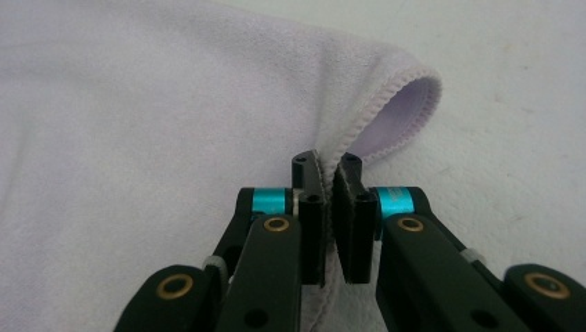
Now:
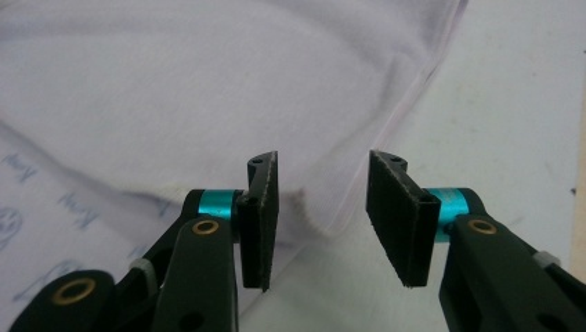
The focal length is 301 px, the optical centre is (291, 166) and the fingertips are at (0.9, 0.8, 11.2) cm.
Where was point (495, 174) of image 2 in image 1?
[561, 180]
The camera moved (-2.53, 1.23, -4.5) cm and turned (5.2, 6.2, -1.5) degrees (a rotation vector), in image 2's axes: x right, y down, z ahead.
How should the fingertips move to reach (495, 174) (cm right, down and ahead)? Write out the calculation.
In image 1: (561, 180)
Lens distortion: small
Without the rotation = (561, 180) rotated by (-5.2, -6.2, 1.5) degrees = (509, 211)
Disparity in y = 211 - 174 = 37 px
Pixels from centre = 211 - 166 = 45 px
Depth = (focal length * move down - pixels from centre * move ahead) / disparity = (301 * 1.23 - 45 * (-4.5)) / 37 = (370.23 - (-202.5)) / 37 = 572.73 / 37 = 15.5 cm
Right of the camera = (x - centre x) * depth / focal length = (495 - 291) * 15.5 / 301 = 10.5 cm
Down from the camera = (y - centre y) * depth / focal length = (174 - 166) * 15.5 / 301 = 0.4 cm
From the fingertips = (right, down, depth) - fingertips = (10.5, 0.4, 15.5) - (0.9, 0.8, 11.2) = (9.6, -0.4, 4.3) cm
Would the fingertips close on that exact spot? no
